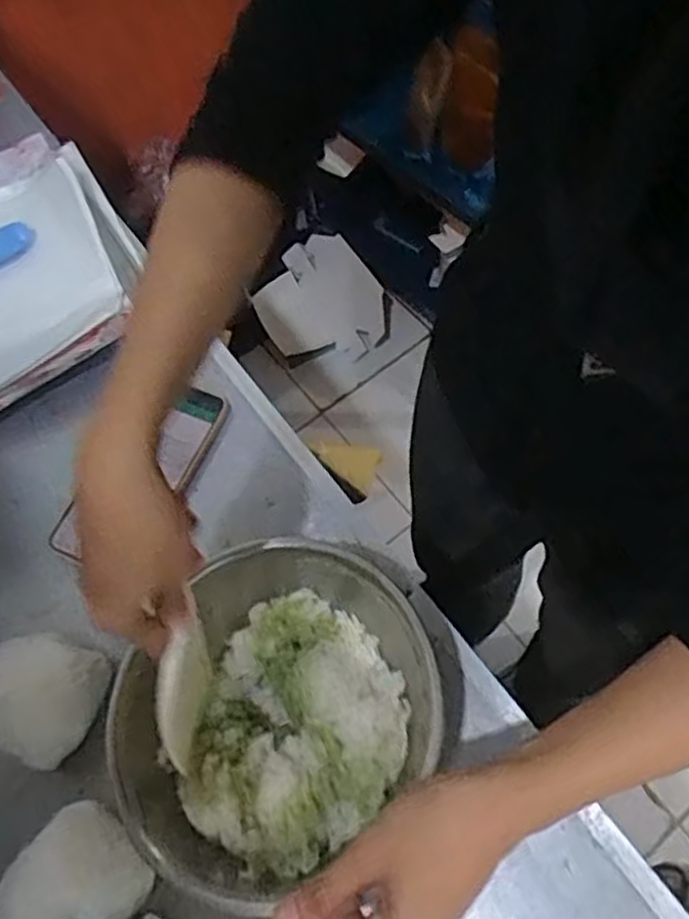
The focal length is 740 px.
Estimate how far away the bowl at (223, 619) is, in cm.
45.0
